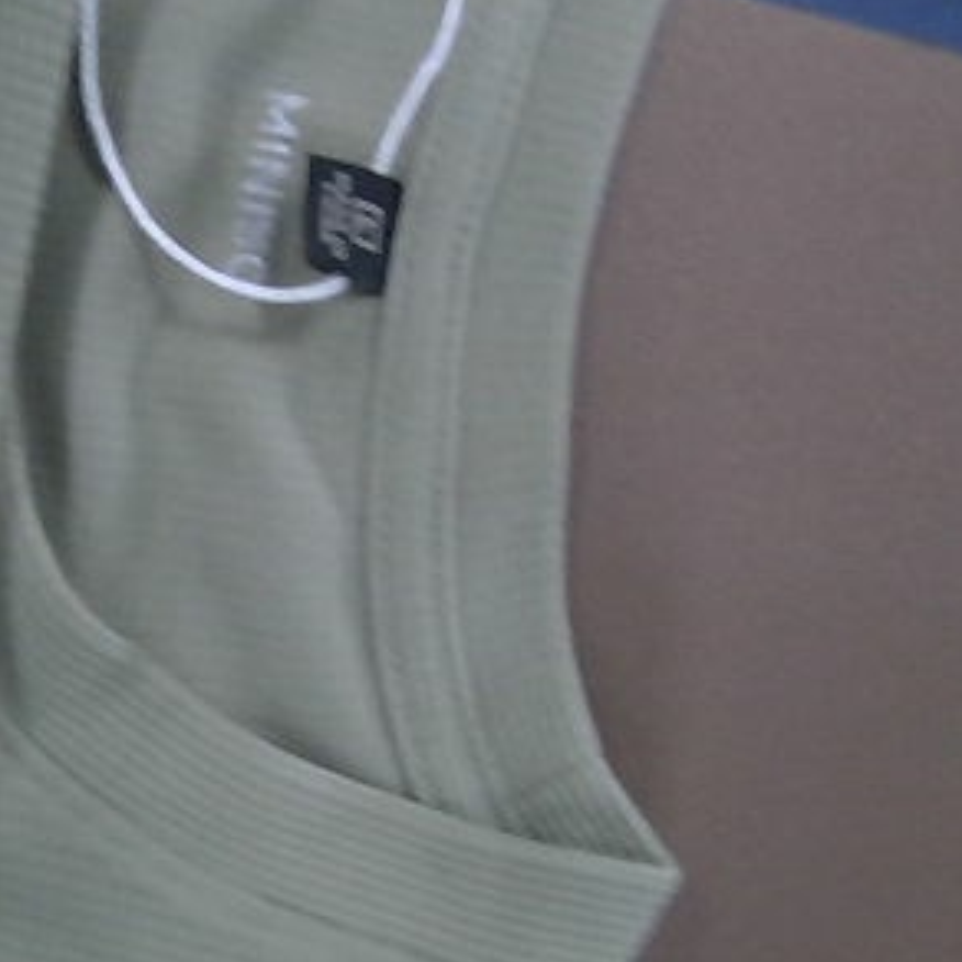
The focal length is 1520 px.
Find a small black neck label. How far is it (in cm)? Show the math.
Pixel: (350, 202)
Endpoints: (338, 272), (356, 165)
Size in pixels = sqrt((356 - 338)^2 + (272 - 165)^2) = 109 px
Physical size: about 1.4 cm
Depth = focal length * physical size / size in pixels = 1520 * 1.4 / 109 = 19.5 cm
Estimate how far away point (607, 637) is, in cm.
20.5
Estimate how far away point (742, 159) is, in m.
0.205
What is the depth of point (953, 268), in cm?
21.0
